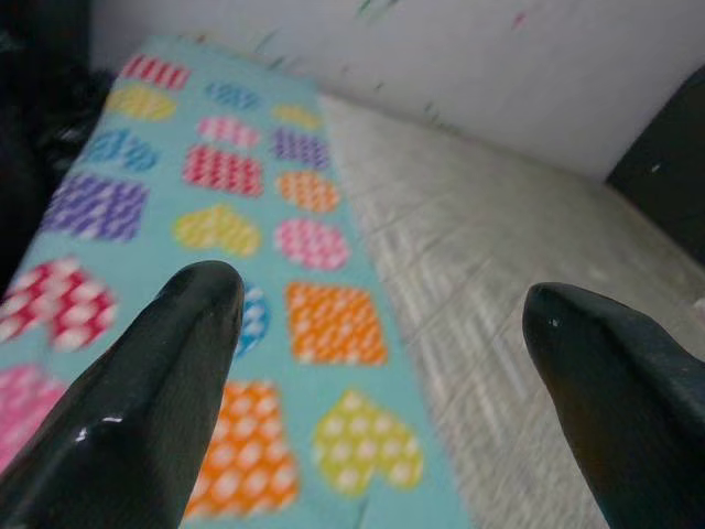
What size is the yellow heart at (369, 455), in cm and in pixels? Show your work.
Real span ≈ 11.2 cm
Edge pixels: (324, 415), (405, 488)
Apparent span = sqrt((405 - 324)^2 + (488 - 415)^2) = 109 px
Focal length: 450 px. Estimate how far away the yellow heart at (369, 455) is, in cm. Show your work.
Depth = focal length * real span / apparent span = 450 * 11.2 / 109 = 46.2 cm
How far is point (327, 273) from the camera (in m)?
0.679
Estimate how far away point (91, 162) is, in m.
0.667
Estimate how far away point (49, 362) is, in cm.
41.9
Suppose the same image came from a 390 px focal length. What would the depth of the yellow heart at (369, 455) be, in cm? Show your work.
Depth = focal length * real span / apparent span = 390 * 11.2 / 109 = 40.1 cm
